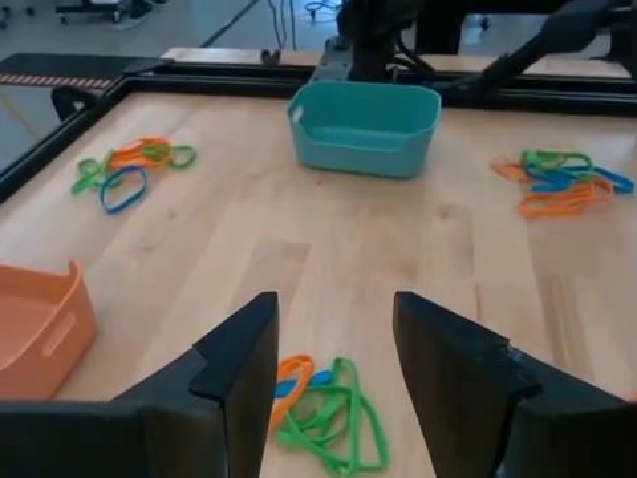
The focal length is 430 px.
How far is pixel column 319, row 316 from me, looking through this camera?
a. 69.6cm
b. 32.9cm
b
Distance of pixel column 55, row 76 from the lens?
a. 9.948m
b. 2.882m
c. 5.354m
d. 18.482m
b
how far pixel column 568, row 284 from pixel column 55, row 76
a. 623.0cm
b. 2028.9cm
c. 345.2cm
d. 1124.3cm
c
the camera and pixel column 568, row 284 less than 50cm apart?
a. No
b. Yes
b
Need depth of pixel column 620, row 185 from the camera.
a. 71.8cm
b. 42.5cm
b
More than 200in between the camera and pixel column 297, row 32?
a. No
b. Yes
a
